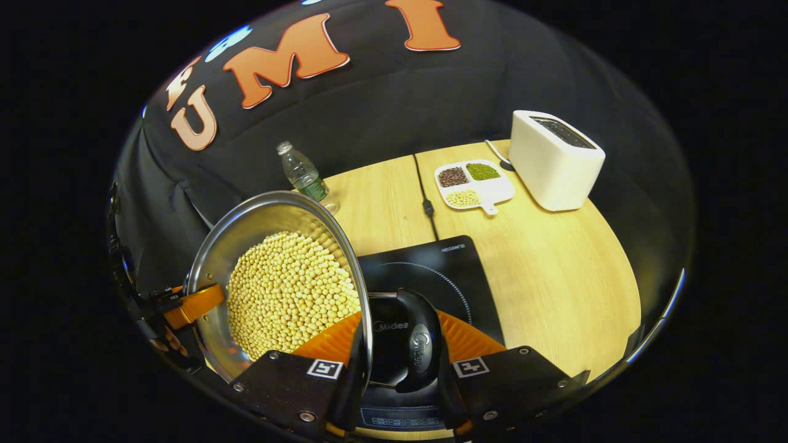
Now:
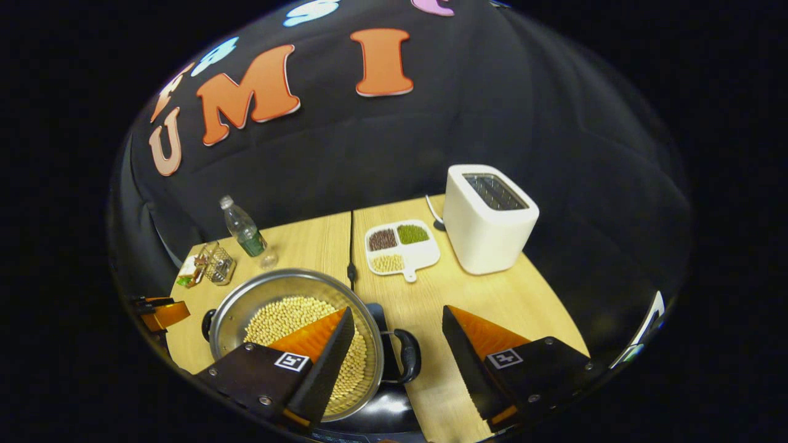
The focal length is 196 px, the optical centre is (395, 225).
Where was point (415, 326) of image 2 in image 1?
[498, 258]
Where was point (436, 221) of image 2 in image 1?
[502, 162]
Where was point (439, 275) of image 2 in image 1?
[515, 210]
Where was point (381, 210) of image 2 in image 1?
[445, 151]
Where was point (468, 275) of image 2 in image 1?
[543, 211]
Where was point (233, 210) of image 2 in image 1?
[292, 155]
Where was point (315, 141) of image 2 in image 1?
[370, 89]
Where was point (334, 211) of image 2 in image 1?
[395, 156]
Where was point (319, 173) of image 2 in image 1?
[376, 120]
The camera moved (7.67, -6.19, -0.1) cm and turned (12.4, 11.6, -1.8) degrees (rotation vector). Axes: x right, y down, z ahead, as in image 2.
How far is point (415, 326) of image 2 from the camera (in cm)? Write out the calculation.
Same point in image 1: (498, 258)
Lens distortion: too large to triangulate
Estimated depth ~ 28.6 cm
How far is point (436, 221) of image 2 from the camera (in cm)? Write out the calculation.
Same point in image 1: (502, 162)
Lens distortion: too large to triangulate
Estimated depth ~ 50.7 cm
